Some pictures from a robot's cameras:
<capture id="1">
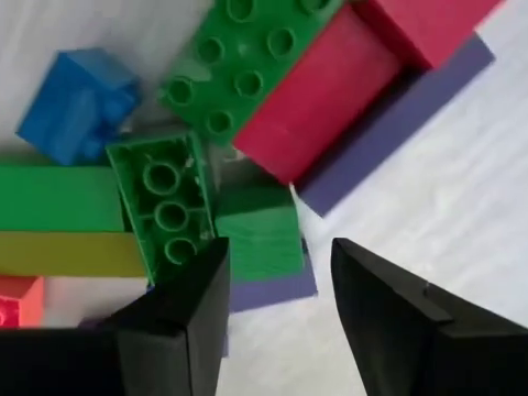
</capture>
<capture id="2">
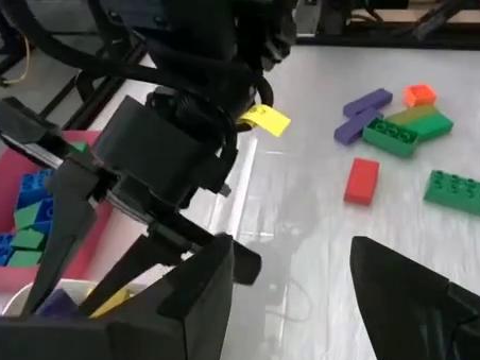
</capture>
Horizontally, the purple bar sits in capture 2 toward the right.
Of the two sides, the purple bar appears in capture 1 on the right.
